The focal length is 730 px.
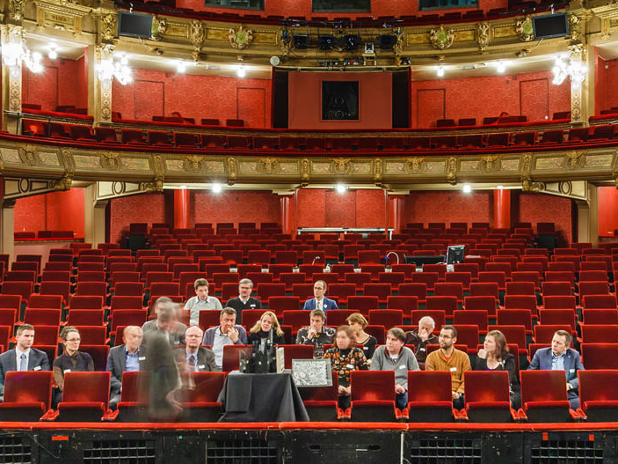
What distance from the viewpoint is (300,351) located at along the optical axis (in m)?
5.88

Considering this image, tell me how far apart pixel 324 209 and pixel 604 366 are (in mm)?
14514

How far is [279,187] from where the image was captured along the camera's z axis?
1740 centimetres

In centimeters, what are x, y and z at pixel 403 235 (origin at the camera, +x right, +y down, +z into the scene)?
(217, 7, 1652)

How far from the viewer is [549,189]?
15.6 metres

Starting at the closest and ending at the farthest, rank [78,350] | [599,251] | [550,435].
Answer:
[550,435] → [78,350] → [599,251]

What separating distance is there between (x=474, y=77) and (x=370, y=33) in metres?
3.19

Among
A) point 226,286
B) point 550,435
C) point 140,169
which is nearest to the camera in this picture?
point 550,435

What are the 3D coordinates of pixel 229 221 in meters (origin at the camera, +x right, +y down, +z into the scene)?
(-2.09, -0.30, 19.82)

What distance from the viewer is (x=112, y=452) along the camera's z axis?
435cm

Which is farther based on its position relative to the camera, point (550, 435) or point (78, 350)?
point (78, 350)

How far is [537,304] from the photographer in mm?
8992

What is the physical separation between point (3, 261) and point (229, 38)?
972 centimetres

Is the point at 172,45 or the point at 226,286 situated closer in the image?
the point at 226,286

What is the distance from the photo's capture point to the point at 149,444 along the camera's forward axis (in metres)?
4.35

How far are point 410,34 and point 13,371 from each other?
1623 cm

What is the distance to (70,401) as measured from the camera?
16.6 ft

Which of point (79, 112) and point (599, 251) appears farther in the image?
point (79, 112)

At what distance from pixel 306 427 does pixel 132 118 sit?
16958mm

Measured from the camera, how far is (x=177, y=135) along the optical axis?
18.3 m

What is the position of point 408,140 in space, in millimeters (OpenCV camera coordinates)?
(2550, -2322, 18412)

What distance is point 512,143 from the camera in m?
16.2

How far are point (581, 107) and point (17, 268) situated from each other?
42.1 ft
